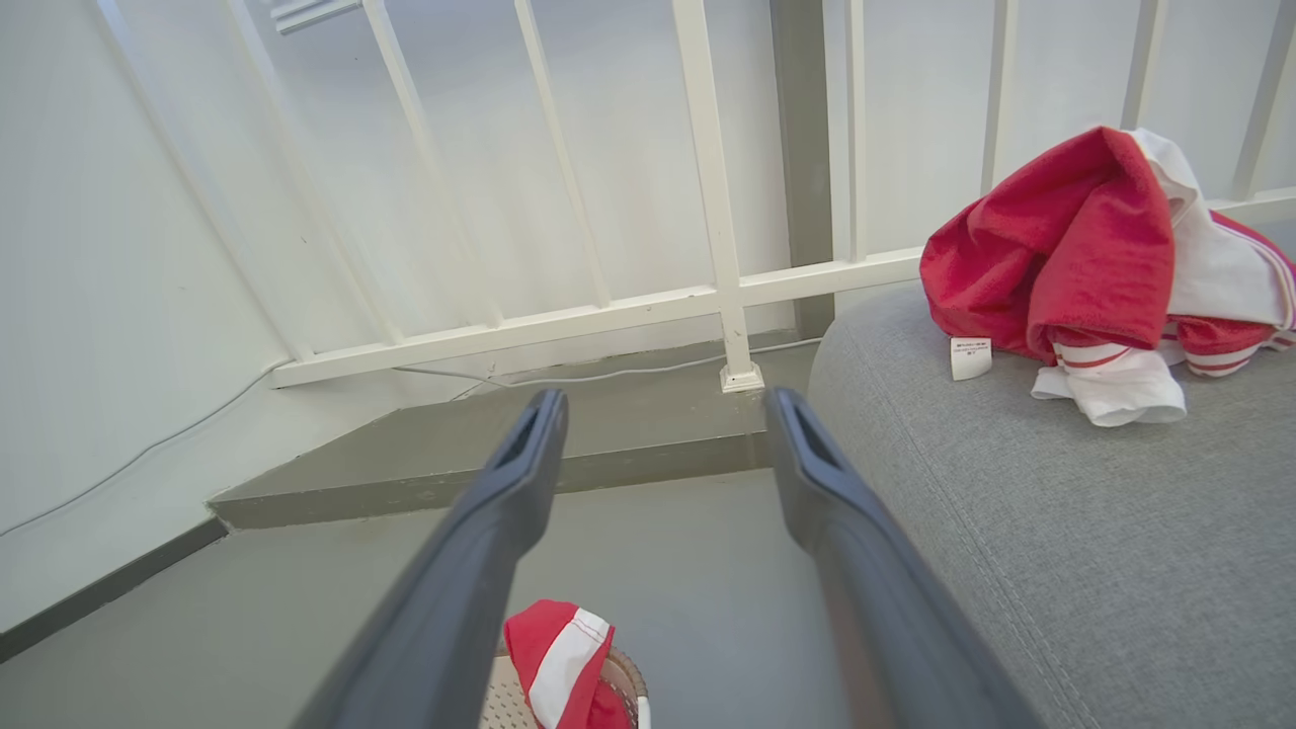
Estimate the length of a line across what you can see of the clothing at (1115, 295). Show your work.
Physical span ≈ 13.9 cm
Endpoints: (1022, 167), (1168, 368)
Span in pixels = sqrt((1168 - 1022)^2 + (368 - 167)^2) = 248 px
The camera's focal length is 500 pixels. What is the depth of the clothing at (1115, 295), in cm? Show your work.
Depth = focal length * physical span / span in pixels = 500 * 13.9 / 248 = 28.0 cm
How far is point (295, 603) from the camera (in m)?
0.75
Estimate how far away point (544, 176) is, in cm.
97.5
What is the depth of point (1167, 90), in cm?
78.3
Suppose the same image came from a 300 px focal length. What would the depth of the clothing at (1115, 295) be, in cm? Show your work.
Depth = focal length * physical span / span in pixels = 300 * 13.9 / 248 = 16.8 cm
